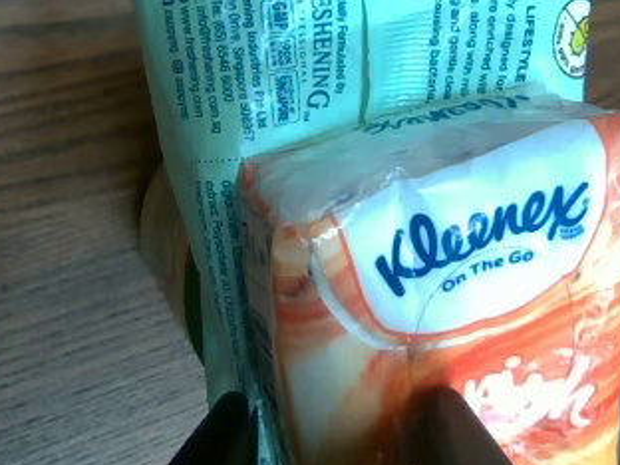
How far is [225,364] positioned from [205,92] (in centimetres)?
4.3

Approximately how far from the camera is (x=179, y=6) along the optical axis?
0.274 feet

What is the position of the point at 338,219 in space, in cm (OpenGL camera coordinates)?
(0.3, 0.2, -7.6)

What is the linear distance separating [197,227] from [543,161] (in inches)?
1.92

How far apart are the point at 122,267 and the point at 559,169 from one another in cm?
14.7

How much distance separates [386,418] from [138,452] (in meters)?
0.15

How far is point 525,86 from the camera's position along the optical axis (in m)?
0.10

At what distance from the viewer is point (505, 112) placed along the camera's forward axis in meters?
0.09

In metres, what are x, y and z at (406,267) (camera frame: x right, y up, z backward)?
(0.012, -0.004, -0.079)

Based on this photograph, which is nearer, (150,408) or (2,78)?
(2,78)

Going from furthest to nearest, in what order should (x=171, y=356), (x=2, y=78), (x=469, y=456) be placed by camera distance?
(x=171, y=356), (x=2, y=78), (x=469, y=456)

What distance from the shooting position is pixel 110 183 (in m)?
0.19

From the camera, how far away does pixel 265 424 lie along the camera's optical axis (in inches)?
3.89

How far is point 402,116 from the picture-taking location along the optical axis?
0.09m

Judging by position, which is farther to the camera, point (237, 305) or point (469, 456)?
point (237, 305)

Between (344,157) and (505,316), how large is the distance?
30 millimetres

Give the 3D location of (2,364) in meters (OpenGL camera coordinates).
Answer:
(-0.089, -0.038, -0.192)

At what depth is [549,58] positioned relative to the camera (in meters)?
0.10

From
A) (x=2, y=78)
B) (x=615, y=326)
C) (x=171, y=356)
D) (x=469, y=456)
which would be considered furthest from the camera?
(x=171, y=356)

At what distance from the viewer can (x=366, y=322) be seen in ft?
0.26

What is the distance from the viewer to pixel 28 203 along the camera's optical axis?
0.600ft

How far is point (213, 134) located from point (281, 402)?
1.46 inches

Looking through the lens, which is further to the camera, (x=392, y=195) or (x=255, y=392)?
(x=255, y=392)
